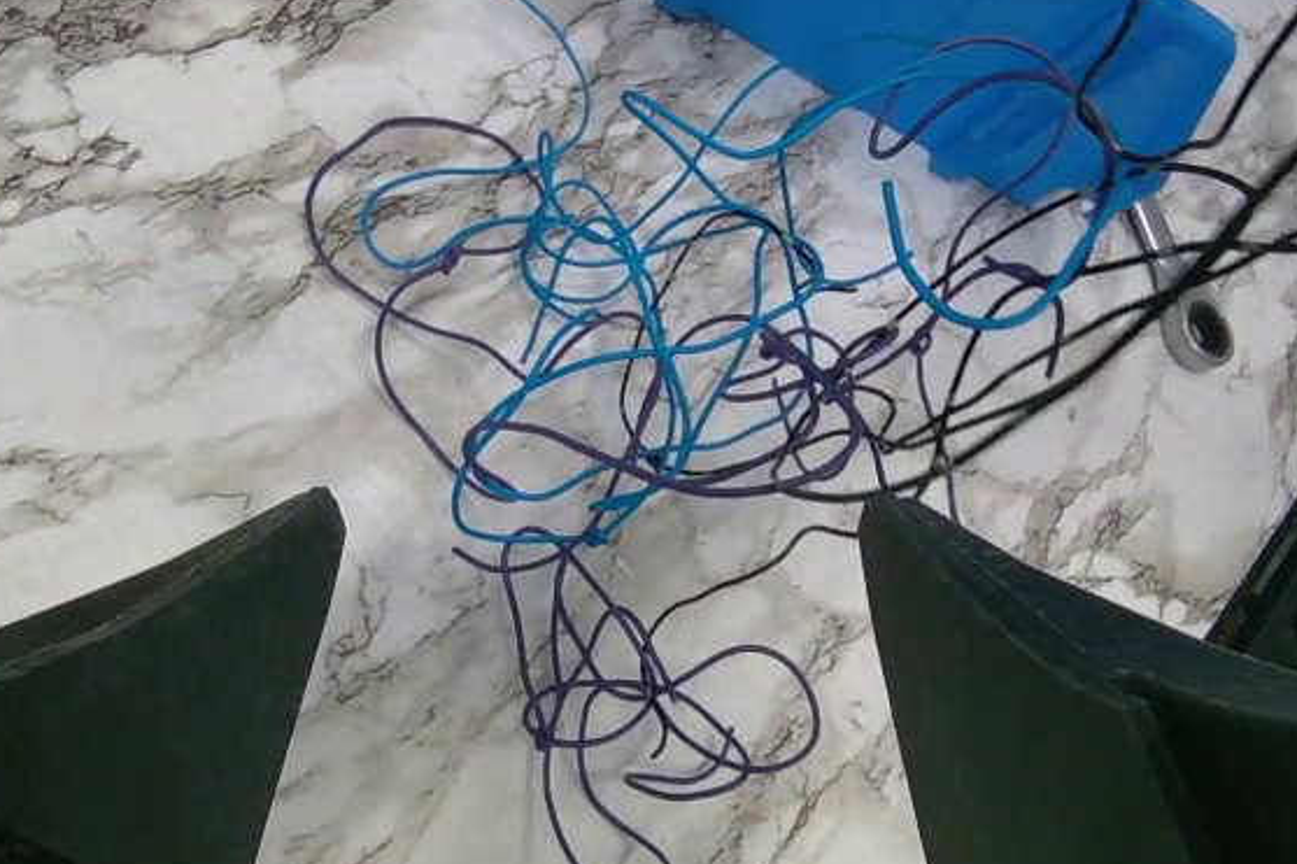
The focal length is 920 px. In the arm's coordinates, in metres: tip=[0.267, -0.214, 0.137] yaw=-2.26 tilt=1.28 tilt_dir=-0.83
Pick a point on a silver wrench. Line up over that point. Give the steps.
Silver wrench: at (1193, 324)
Where the gripper would land: (444, 621)
Offset right in the picture ≈ 0.345 m
Offset up in the picture ≈ 0.156 m
Picture right, in the arm's axes = (cos(yaw), sin(yaw)) = (cos(-2.26), sin(-2.26)) = (-0.636, -0.772)
Picture up, in the arm's axes = (-sin(yaw), cos(yaw)) = (0.772, -0.636)
Move = offset right × picture right + offset up × picture up = 0.345 × (-0.636, -0.772) + 0.156 × (0.772, -0.636) = (-0.099, -0.366) m
New position = tip + move = (0.267, -0.214) + (-0.099, -0.366) = (0.168, -0.580) m
Distance to move = √((-0.099)² + (-0.366)²) = 0.379 m
Lined up before moving (within 0.02 m)? 0.379 ≥ 0.02, so no
